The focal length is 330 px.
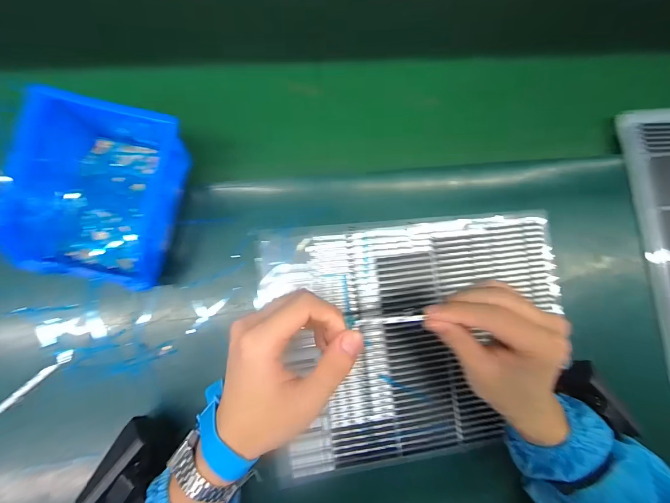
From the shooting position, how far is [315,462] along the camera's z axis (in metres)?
0.31

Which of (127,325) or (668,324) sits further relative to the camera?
(668,324)

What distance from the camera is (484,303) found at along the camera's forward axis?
24.7cm

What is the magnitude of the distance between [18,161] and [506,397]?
0.41m

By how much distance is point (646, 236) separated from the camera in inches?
14.71

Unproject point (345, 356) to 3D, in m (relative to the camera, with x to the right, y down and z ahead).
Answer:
(0.007, 0.069, 0.219)

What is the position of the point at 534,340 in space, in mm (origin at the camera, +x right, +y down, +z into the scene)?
(136, 61, 227)

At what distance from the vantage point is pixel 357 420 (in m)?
0.32

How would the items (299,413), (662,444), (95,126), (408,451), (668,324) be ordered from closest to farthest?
(299,413)
(95,126)
(408,451)
(668,324)
(662,444)

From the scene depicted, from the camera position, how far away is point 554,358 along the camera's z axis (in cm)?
22.6

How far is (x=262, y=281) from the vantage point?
1.067ft

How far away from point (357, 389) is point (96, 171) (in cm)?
31.3

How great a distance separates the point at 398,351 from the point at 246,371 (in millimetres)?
165

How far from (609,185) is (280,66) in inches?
18.51

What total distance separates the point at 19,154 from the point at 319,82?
395 mm

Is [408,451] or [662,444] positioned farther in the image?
[662,444]

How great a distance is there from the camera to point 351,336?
0.22 meters

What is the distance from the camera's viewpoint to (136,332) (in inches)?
12.15

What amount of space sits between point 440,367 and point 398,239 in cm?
13.4

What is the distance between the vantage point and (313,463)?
12.25 inches

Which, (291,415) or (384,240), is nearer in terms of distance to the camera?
(291,415)

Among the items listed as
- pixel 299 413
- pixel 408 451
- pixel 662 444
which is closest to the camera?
pixel 299 413

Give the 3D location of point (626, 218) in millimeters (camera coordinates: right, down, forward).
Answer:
(329, -37, 377)
